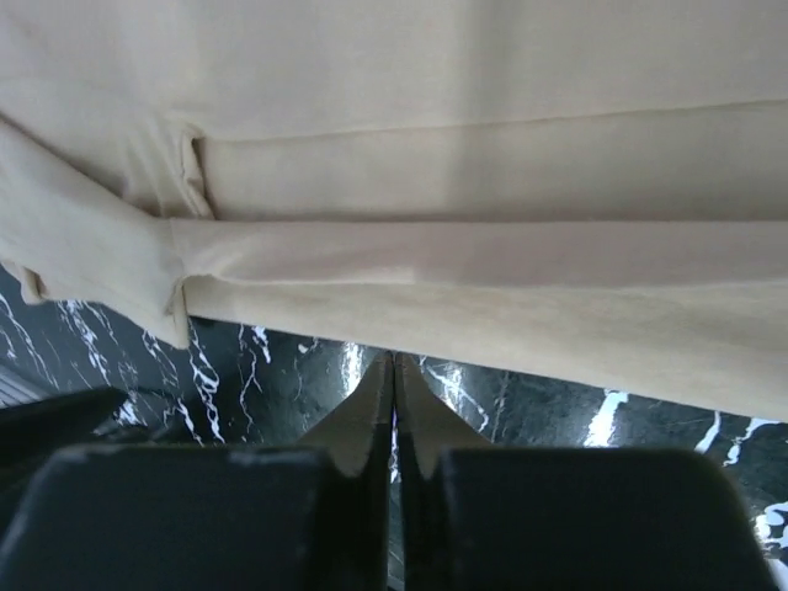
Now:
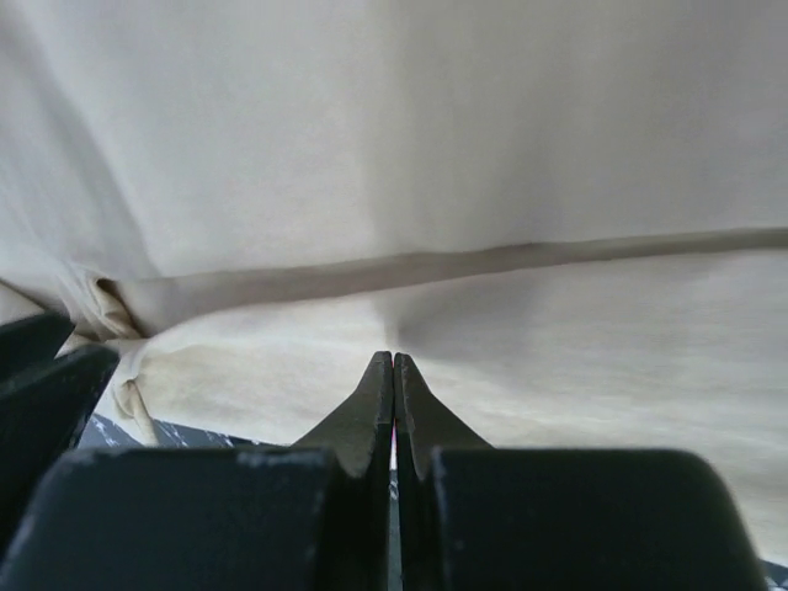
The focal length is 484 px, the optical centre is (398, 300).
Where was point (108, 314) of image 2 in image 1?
[189, 181]
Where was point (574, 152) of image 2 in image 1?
out of view
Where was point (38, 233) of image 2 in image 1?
[130, 80]
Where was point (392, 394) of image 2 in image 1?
on the gripper
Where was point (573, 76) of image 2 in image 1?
out of view
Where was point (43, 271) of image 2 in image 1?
[113, 129]
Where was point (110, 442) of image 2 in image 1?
[97, 357]
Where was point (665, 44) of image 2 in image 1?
out of view
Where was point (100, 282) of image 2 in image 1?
[193, 140]
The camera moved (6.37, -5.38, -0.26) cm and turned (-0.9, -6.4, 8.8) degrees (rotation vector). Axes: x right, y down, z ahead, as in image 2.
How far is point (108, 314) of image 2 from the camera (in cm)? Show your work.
Match in image 1: (189, 181)
Lens distortion: small
Without the rotation = (189, 181) rotated by (0.9, 6.4, -8.8) degrees = (234, 206)
Disparity in x = 234 − 108 = 126 px
Pixels from centre = 234 − 398 = -164 px
Depth = (focal length × move right − pixels from centre × move ahead) ÷ disparity = (484 × 6.37 − (-164) × (-0.26)) ÷ 126 = (3083.08 − 42.64) ÷ 126 = 3040.44 ÷ 126 = 24.1 cm
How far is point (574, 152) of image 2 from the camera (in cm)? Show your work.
Match in image 1: out of view, so can't triangulate
Depth ≈ 10.1 cm
